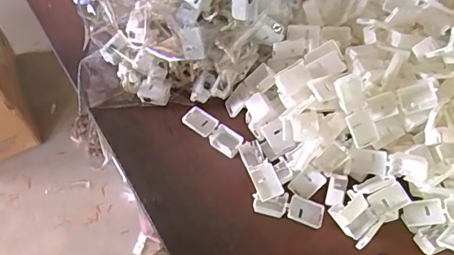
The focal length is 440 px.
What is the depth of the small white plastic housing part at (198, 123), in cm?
38.7
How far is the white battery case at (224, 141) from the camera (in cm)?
37.9
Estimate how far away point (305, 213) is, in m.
0.34
